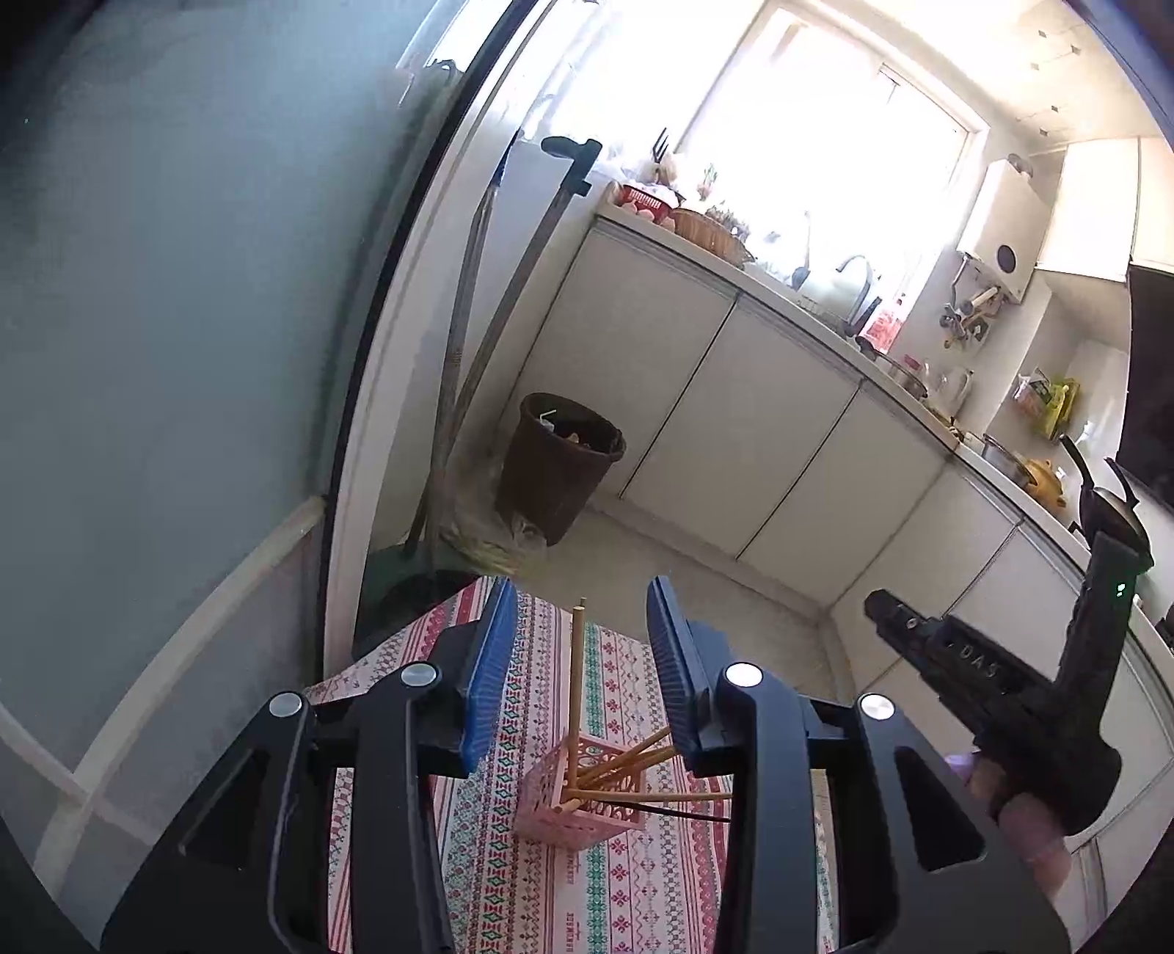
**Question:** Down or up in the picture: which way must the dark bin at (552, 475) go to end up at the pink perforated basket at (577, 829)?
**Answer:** down

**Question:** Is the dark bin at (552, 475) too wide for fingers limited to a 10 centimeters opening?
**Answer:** yes

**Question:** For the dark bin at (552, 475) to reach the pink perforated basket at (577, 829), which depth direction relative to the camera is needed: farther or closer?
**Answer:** closer

